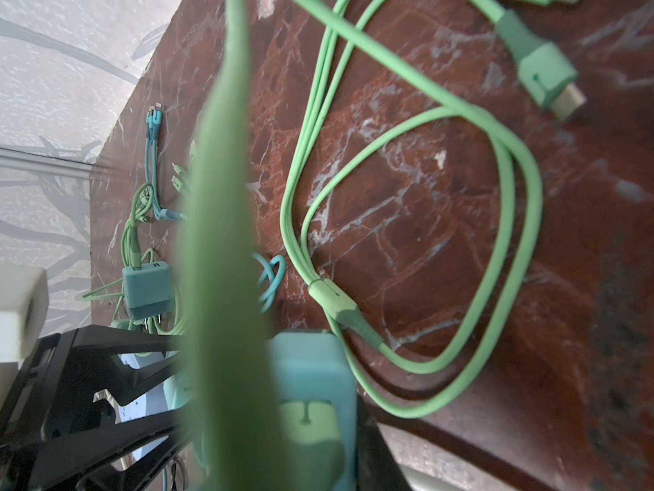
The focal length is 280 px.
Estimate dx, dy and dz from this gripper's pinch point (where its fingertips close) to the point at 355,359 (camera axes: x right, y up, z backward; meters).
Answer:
(0.024, -0.002, -0.045)

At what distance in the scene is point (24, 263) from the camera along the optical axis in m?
0.56

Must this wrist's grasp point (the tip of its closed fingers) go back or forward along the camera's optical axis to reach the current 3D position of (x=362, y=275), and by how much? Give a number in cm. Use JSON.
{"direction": "forward", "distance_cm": 4.4}

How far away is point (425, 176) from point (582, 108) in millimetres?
47

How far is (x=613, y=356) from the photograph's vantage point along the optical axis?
8.6cm

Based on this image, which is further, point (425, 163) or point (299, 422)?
point (425, 163)

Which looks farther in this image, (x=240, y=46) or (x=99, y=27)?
(x=99, y=27)

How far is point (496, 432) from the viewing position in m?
0.10

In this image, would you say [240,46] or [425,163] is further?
[240,46]

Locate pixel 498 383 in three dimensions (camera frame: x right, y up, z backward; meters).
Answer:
(0.059, -0.045, -0.103)

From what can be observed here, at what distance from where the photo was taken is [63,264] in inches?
24.21

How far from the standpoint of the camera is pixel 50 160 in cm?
59.6

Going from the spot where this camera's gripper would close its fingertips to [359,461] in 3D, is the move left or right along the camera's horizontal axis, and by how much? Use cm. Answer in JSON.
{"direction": "right", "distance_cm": 1.8}

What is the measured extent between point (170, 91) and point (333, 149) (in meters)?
0.26

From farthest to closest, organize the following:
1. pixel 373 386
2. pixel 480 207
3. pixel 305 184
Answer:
pixel 305 184, pixel 373 386, pixel 480 207

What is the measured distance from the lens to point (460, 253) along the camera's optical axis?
111mm

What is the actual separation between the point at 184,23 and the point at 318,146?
0.24m

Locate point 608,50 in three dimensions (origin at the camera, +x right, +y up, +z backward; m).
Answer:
(0.080, 0.052, -0.087)

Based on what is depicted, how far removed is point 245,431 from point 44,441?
0.13m

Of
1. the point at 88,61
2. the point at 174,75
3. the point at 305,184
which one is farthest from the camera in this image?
the point at 88,61

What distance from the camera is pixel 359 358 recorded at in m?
0.14

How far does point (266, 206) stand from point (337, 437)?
0.469ft

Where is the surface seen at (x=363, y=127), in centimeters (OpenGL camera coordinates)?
(1.7, 5.4, -13.8)

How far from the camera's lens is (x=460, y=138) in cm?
11.1

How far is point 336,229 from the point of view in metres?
0.15

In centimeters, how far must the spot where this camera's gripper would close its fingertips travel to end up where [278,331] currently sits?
8.5

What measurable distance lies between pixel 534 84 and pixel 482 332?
0.08 meters
